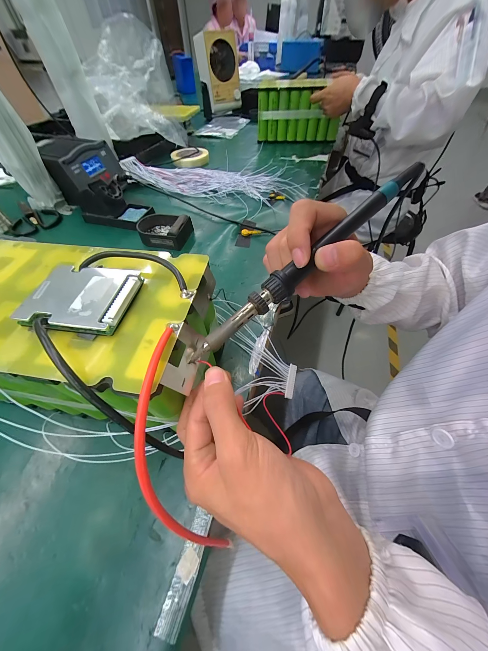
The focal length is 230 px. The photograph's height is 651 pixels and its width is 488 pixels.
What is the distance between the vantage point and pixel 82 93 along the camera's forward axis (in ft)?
1.85

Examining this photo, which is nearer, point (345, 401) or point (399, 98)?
point (345, 401)

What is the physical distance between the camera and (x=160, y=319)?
7.01 inches

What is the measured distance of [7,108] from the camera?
439 millimetres

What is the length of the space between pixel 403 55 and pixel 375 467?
983 millimetres

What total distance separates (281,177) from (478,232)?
48.6 cm

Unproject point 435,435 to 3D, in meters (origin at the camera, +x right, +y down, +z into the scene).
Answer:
(0.202, 0.116, 0.242)

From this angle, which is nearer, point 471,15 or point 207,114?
point 471,15

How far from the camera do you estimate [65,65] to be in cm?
51.9

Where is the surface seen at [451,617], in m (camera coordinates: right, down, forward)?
(0.104, 0.147, 0.116)

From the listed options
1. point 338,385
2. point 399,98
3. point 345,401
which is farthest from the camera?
point 399,98

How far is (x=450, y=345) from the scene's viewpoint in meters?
0.25

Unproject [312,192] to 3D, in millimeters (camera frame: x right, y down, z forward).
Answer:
(172, -334, 576)

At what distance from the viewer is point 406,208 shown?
86.7cm

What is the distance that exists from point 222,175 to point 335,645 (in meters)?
0.74

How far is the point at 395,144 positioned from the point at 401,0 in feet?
1.37

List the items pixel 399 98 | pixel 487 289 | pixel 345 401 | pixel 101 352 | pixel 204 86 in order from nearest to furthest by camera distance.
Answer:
pixel 101 352
pixel 487 289
pixel 345 401
pixel 399 98
pixel 204 86

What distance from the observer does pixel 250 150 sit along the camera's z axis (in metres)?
0.80

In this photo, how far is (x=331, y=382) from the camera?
1.629ft

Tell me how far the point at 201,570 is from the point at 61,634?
11.2cm

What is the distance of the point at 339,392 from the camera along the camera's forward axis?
18.24 inches

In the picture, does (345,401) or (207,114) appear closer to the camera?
(345,401)

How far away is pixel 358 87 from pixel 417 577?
0.90 metres
